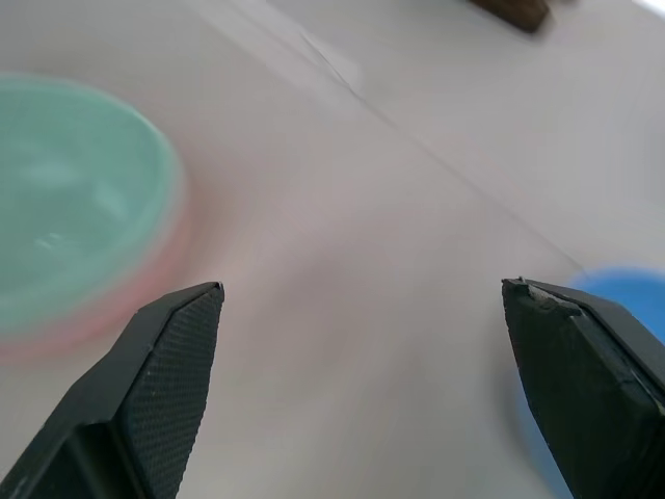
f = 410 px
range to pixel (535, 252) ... 11 in
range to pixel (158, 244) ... 8 in
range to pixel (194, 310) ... 3 in
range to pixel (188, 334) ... 3 in
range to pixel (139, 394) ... 2 in
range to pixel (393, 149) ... 12 in
